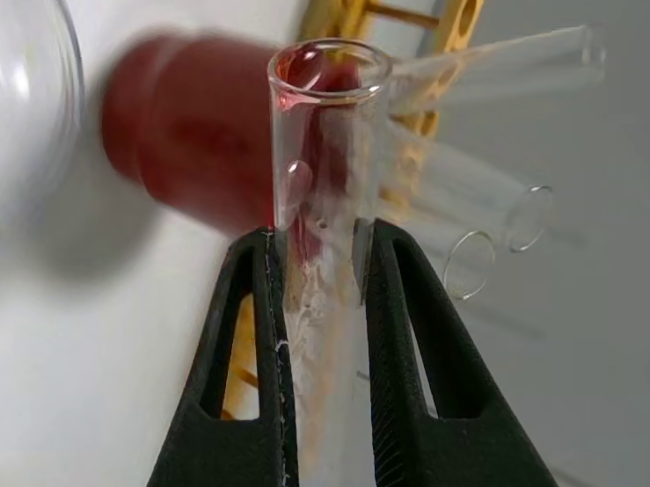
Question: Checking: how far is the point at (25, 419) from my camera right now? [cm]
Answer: around 24.8 cm

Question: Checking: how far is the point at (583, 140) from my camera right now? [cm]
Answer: around 48.8 cm

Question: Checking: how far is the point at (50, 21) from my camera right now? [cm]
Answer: around 19.2 cm

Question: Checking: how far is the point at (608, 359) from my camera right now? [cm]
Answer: around 48.1 cm

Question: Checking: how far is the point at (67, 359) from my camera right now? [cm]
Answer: around 26.1 cm

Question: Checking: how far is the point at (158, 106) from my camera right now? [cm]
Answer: around 20.9 cm

